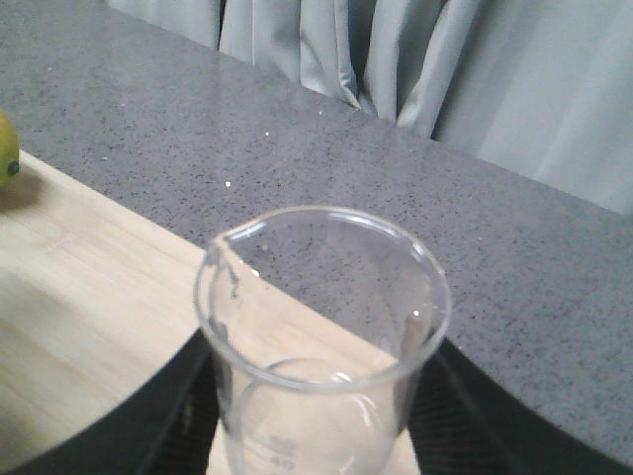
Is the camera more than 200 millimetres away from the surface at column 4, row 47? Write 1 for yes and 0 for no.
1

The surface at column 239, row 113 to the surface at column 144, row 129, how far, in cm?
Estimated: 9.7 centimetres.

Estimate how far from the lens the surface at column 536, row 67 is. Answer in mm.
That's 465 millimetres.

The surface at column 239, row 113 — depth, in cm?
That's 47.4 centimetres.

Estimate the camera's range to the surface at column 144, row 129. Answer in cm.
Maybe 41.2 centimetres.

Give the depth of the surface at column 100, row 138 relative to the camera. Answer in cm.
I'd say 38.7 centimetres.

